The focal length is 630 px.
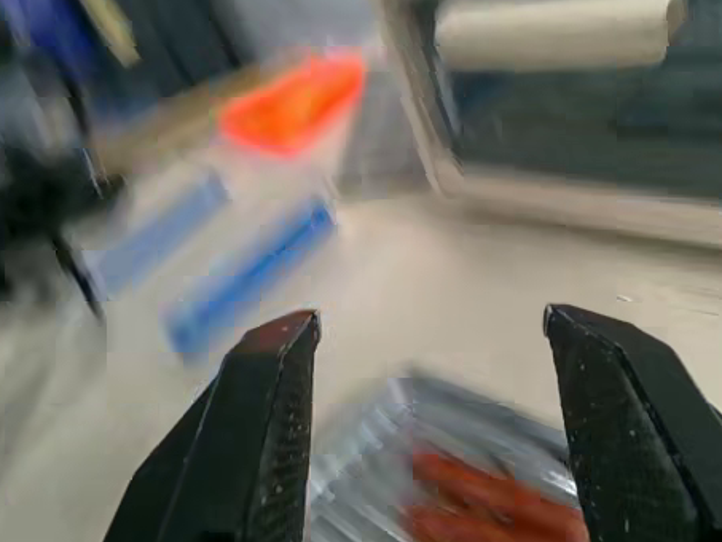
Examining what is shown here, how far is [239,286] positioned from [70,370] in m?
0.164

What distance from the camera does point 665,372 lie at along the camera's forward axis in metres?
0.071

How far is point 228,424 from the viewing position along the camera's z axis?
0.226ft

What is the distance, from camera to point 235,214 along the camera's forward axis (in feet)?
2.009

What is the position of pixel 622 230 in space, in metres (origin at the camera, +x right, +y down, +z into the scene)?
(0.160, -0.025, 0.374)

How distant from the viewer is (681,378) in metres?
0.070

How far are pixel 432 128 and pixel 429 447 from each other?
229 millimetres

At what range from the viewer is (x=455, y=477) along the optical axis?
11.51 inches

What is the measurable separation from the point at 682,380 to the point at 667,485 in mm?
14

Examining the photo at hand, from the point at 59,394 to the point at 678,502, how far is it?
0.492 m

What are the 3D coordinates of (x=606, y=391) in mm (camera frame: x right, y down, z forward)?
(31, 15, 76)

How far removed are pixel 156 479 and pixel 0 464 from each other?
1.452ft

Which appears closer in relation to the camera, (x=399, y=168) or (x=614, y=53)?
(x=614, y=53)

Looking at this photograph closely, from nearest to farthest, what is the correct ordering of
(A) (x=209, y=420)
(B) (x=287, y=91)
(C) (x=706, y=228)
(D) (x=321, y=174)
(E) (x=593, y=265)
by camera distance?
(A) (x=209, y=420) < (C) (x=706, y=228) < (E) (x=593, y=265) < (D) (x=321, y=174) < (B) (x=287, y=91)

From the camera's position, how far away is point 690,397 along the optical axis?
67 mm

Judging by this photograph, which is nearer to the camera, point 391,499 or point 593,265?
point 391,499

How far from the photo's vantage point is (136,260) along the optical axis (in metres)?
0.538

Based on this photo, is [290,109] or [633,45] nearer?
[633,45]

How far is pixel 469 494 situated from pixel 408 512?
31 millimetres

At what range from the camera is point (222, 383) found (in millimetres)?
75

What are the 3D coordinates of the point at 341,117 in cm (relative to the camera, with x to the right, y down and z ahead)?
(-2.2, -18.2, 74.7)

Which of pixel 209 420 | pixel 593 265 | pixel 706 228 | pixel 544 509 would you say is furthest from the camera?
pixel 593 265

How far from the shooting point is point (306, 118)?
2.359 ft
